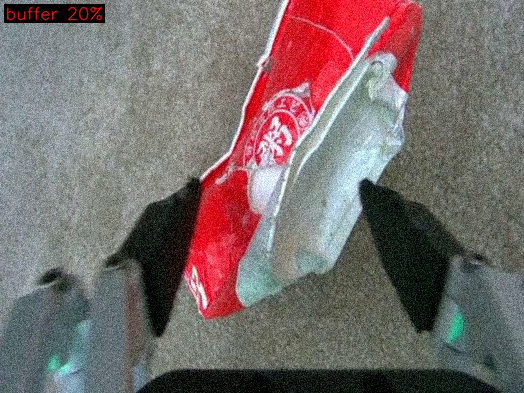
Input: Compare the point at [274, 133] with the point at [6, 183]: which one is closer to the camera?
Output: the point at [274, 133]
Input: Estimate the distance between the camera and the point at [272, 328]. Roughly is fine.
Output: about 17 cm
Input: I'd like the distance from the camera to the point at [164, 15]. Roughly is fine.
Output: about 20 cm
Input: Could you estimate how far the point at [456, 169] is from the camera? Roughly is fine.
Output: about 14 cm
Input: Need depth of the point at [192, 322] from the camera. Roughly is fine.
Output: about 18 cm
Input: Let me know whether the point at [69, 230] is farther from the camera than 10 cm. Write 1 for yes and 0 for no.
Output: 1
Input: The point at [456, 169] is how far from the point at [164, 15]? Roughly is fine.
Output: about 21 cm
